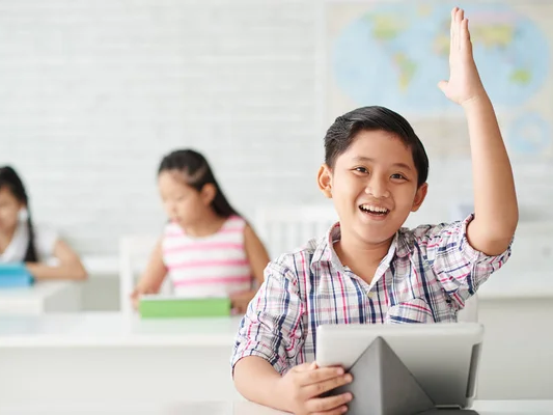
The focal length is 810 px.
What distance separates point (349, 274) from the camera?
1.30 metres

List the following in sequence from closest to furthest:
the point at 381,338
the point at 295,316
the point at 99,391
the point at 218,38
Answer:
the point at 381,338, the point at 295,316, the point at 99,391, the point at 218,38

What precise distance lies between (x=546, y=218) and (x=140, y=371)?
8.81 feet

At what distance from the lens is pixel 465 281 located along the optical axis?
1.26 m

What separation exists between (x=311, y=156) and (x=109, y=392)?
7.44 ft

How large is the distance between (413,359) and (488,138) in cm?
32

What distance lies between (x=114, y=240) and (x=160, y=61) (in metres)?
0.94

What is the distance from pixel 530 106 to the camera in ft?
13.3

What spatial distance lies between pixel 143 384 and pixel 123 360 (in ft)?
0.27

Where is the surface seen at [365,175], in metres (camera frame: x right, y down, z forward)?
(0.14, -0.05, 1.26)

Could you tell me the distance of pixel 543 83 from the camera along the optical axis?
4.06m

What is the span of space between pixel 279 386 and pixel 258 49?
122 inches

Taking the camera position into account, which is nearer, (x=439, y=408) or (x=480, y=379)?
(x=439, y=408)

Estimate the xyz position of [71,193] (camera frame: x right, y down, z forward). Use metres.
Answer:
(-1.05, -0.07, 4.12)

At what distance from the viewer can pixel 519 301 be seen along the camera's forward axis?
94.5 inches

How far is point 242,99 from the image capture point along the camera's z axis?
4072mm

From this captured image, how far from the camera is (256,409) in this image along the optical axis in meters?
1.20

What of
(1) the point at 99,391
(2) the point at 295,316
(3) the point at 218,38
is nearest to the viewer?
(2) the point at 295,316

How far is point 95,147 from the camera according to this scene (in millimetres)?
4106

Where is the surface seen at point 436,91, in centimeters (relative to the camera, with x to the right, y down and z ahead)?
(80, -58, 405)

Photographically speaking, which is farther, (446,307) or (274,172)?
(274,172)

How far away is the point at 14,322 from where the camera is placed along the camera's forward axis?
2058 millimetres
